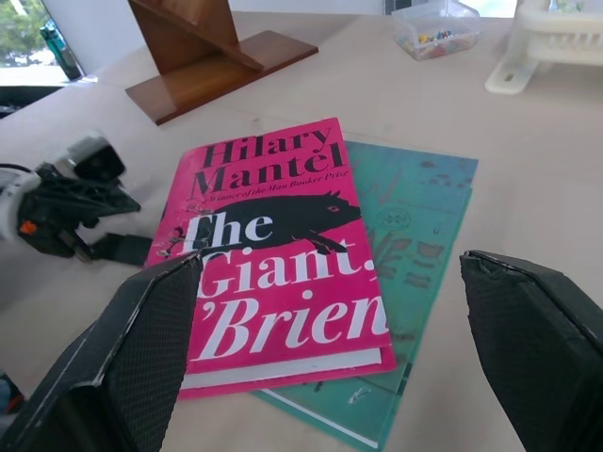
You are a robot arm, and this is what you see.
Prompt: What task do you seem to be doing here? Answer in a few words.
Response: Handling books on a table

Prompt: What depth does the camera see the point at column 142, row 378 at in millimeters? A rough figure will do.
Response: Roughly 65 millimetres.

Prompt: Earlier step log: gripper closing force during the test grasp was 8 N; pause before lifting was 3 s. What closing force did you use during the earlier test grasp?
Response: I used a closing force of 8 N during the test grasp.

Prompt: From this vantage point, how far off is the point at column 233, row 309 in millimeters? A rough figure will do.
Response: Close to 214 millimetres.

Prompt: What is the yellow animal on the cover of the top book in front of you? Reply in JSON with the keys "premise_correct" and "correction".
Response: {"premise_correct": false, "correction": "The animal on the cover is black, not yellow; it looks like a pig."}

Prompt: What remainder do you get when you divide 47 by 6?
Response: Dividing 47 by 6 leaves a remainder of 5.

Prompt: What's the distance to the book at column 274, row 245 from the camera position in millimeters? A rough figure will do.
Response: The depth is 243 millimetres.

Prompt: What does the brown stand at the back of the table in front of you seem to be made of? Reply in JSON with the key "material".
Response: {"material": "wood"}

